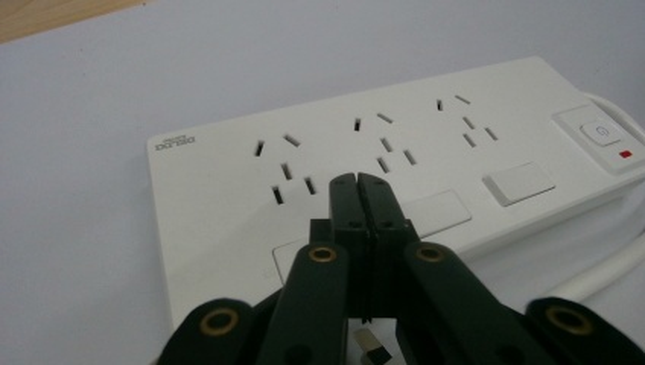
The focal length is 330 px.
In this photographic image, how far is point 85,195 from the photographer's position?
14.1 cm

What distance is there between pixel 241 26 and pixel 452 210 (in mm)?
182

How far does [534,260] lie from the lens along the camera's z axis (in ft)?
0.467

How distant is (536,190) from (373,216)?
8.8cm

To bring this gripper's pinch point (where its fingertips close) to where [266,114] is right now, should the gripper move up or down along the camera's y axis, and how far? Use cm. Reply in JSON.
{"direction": "up", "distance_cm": 3.7}

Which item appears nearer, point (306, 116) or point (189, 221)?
point (189, 221)

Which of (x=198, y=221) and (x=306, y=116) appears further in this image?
(x=306, y=116)

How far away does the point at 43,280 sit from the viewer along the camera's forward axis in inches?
4.74

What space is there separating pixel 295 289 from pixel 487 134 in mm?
124

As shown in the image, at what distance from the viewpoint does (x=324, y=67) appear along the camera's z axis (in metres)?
0.203

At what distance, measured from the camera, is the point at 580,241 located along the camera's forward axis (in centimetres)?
15.0

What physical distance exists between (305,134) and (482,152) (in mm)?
77

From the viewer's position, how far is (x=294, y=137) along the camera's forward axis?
13.6 cm

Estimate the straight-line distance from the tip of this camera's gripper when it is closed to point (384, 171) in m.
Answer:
0.026

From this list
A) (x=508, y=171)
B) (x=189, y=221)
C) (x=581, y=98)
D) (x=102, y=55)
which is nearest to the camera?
(x=189, y=221)

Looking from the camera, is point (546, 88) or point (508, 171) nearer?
point (508, 171)

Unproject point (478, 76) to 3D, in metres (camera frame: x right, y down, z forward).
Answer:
(0.081, -0.055, 0.172)

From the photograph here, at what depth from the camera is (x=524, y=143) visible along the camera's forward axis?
147 millimetres

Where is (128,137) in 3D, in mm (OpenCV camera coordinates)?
(-95, -22, 160)

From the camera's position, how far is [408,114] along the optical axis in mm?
150

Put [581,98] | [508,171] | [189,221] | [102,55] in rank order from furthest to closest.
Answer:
[102,55] > [581,98] > [508,171] > [189,221]

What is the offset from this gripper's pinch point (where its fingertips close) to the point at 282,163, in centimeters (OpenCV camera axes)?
(-2.5, -1.5, 1.5)

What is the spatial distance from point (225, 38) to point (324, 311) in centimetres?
20.2

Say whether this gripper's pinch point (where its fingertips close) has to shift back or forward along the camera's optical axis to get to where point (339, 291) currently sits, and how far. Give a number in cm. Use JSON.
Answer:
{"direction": "back", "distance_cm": 5.3}

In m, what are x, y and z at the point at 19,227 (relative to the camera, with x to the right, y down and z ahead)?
(-0.121, 0.018, 0.131)

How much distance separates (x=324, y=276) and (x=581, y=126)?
0.512ft

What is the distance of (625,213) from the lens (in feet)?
0.528
